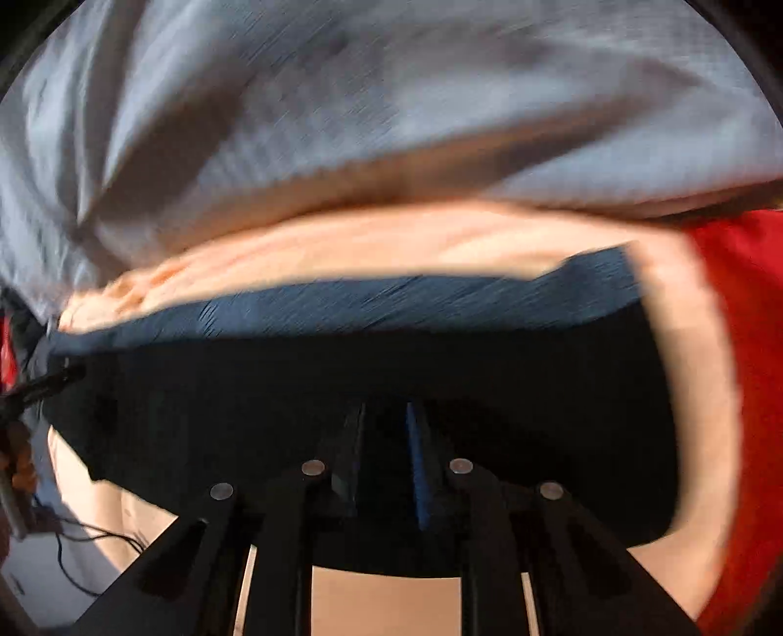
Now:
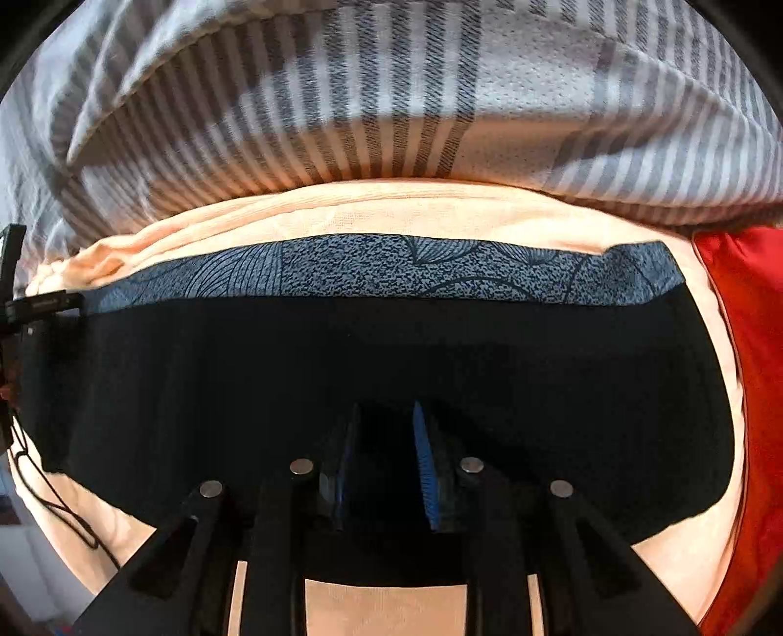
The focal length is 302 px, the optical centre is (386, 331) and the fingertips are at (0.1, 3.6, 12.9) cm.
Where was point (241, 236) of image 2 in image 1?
[233, 276]
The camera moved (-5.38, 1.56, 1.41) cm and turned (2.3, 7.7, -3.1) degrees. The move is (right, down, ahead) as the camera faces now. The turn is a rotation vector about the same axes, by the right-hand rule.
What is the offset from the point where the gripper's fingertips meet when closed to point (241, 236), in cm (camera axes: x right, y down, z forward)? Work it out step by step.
Match in image 1: (233, 276)
Lens distortion: too large to triangulate
Estimated depth ≈ 14.9 cm
Right of the camera ≈ -8.1 cm
Down from the camera ≈ -5.3 cm
From the fingertips = (right, down, depth) − fingertips = (-8.1, -5.3, 14.9) − (0.1, 3.6, 12.9) = (-8.2, -8.9, 2.0) cm
Between the fingers? no
